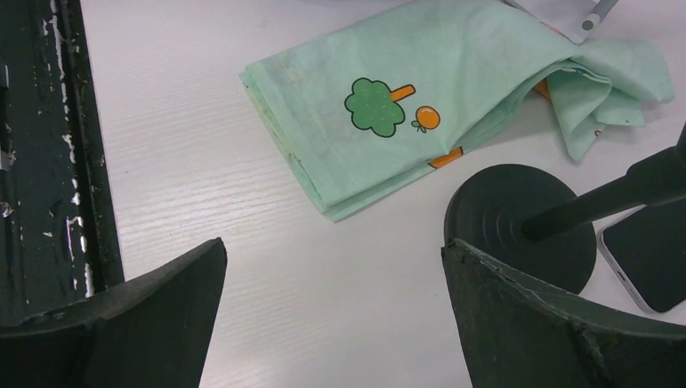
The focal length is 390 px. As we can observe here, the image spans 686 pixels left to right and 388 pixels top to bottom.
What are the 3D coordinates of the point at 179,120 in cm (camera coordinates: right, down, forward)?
(-12.7, -5.7, 29.7)

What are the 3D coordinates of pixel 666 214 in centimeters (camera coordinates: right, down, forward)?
(25.5, 1.6, 30.3)

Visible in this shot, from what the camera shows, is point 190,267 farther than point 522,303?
Yes

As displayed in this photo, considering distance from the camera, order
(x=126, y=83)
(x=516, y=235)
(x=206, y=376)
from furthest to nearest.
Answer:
(x=126, y=83), (x=516, y=235), (x=206, y=376)

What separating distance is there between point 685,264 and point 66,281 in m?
0.446

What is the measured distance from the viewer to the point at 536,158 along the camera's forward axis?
317mm

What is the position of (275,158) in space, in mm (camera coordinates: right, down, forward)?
(-52, -27, 294)

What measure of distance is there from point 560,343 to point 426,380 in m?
0.206

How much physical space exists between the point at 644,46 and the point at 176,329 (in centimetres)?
41.9

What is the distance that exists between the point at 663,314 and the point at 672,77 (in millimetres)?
221

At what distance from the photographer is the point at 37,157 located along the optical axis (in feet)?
0.904

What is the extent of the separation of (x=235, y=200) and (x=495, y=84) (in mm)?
208

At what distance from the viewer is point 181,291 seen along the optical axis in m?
0.106

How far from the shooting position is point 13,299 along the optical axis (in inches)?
9.56

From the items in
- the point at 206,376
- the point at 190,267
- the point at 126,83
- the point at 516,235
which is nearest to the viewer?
the point at 190,267

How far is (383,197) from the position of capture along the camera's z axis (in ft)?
0.958

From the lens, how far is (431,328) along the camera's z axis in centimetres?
26.5

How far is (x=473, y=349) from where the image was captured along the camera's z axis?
0.117m

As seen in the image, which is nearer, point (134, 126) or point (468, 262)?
point (468, 262)

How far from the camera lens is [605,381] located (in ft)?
0.199

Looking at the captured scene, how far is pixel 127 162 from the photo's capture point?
0.927 ft

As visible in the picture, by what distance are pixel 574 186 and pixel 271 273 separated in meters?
0.249

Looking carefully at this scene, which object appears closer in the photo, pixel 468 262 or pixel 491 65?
pixel 468 262
